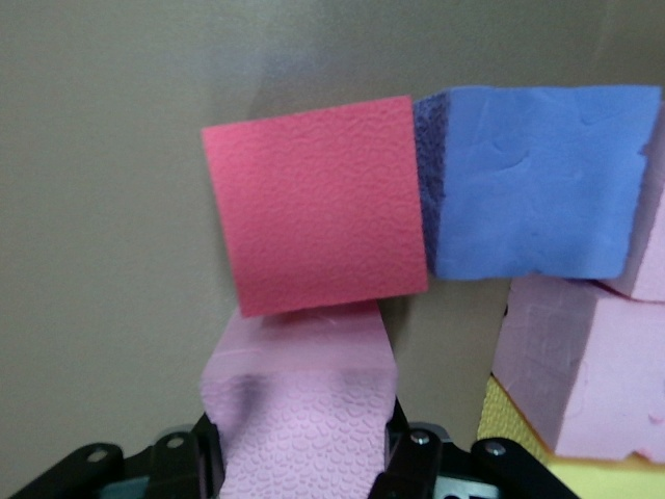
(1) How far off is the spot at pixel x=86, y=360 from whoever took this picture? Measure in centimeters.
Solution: Roughly 19.7 centimeters.
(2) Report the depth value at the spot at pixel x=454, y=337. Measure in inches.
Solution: 7.8 inches from the camera.
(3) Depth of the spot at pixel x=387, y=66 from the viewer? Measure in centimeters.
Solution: Estimated at 16.4 centimeters.
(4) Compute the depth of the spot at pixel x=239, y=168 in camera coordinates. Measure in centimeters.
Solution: The spot at pixel x=239, y=168 sits about 11.3 centimeters away.
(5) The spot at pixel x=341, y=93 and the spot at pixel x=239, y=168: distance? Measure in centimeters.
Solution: Just about 7.4 centimeters.
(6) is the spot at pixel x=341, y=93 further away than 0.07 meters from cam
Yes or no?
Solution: yes
